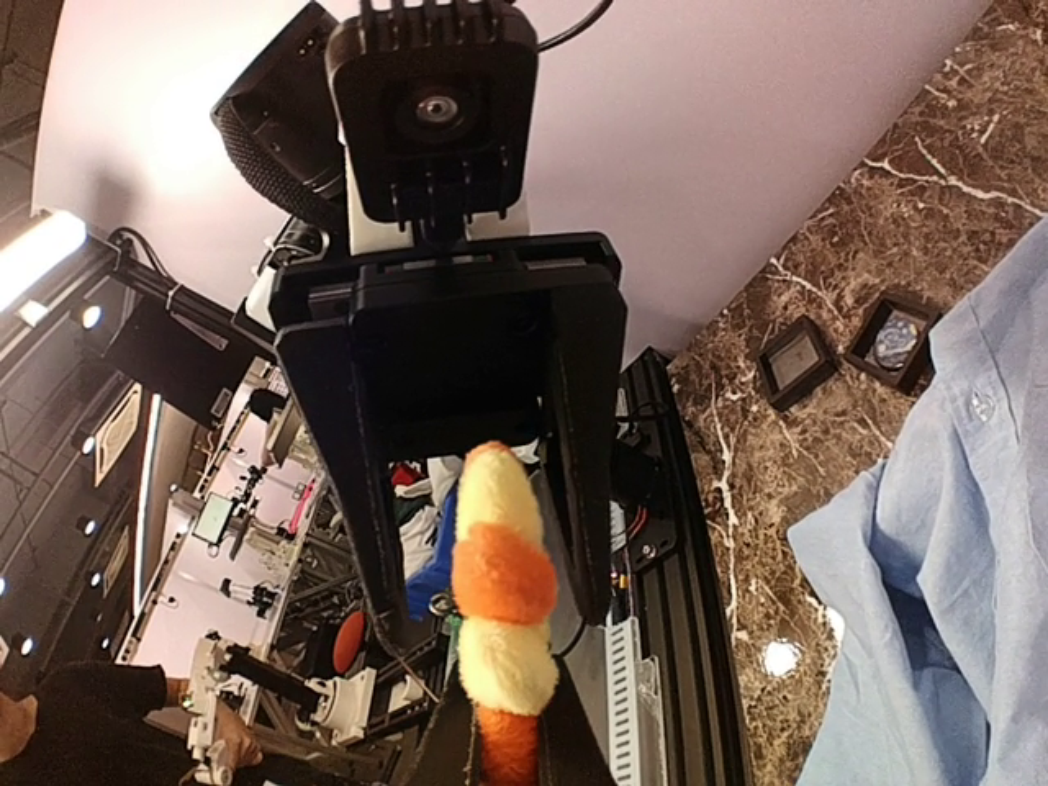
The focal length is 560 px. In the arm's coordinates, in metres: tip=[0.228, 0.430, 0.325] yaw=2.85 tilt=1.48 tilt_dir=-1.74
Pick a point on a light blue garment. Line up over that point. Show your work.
Light blue garment: pixel (929, 552)
Going straight down, the gripper lands at: (930, 757)
Offset right in the image ≈ 0.049 m
Offset up in the image ≈ 0.084 m
Image right, in the arm's axes = (cos(yaw), sin(yaw)) = (cos(2.85), sin(2.85)) = (-0.958, 0.287)
Image up, in the arm's axes = (-sin(yaw), cos(yaw)) = (-0.287, -0.958)
Move = offset right × image right + offset up × image up = 0.049 × (-0.958, 0.287) + 0.084 × (-0.287, -0.958) = (-0.071, -0.066) m
Target = tip + move = (0.228, 0.430) + (-0.071, -0.066) = (0.157, 0.364) m
Distance to move = √((-0.071)² + (-0.066)²) = 0.097 m
Lined up already (within 0.02 m)? 0.097 ≥ 0.02, so no
